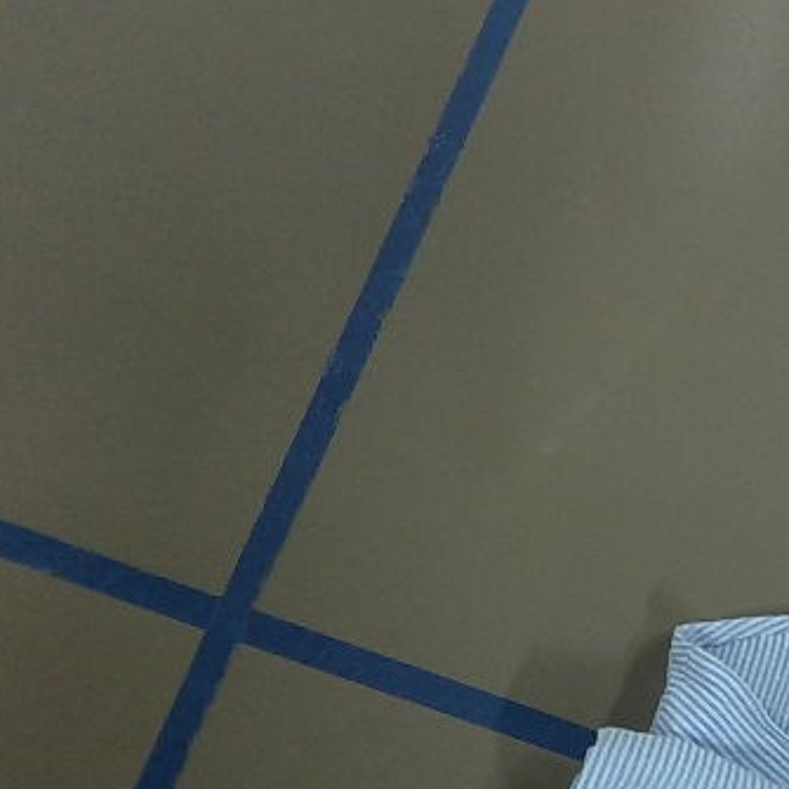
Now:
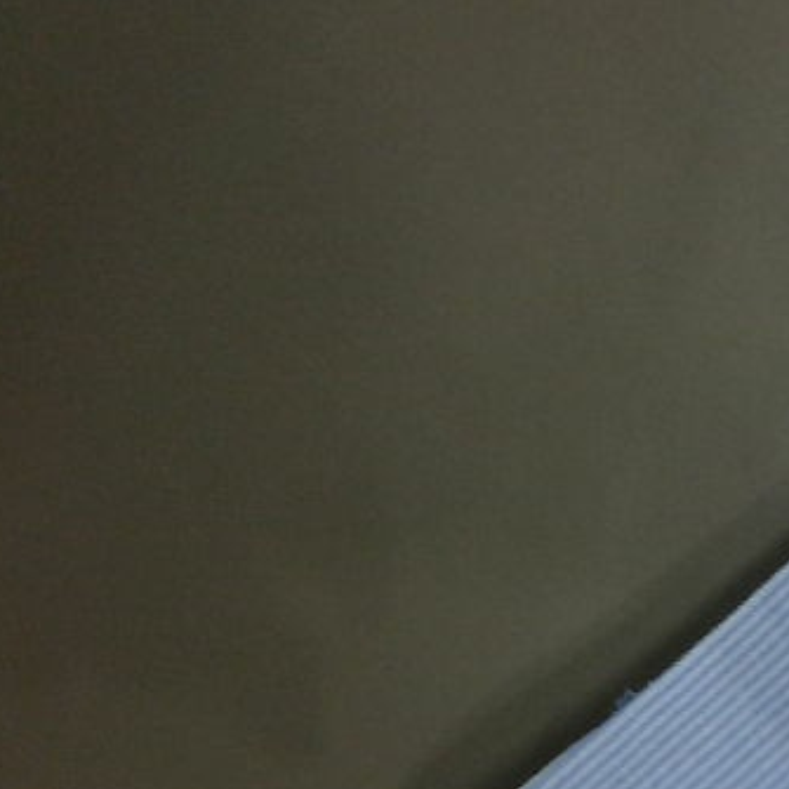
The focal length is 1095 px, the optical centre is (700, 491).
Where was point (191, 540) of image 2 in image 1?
out of view
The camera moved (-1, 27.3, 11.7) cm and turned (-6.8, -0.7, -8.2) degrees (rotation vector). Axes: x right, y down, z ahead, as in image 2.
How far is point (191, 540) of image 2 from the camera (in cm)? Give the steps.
Same point in image 1: out of view, so can't triangulate
Estimated depth ≈ 20.3 cm
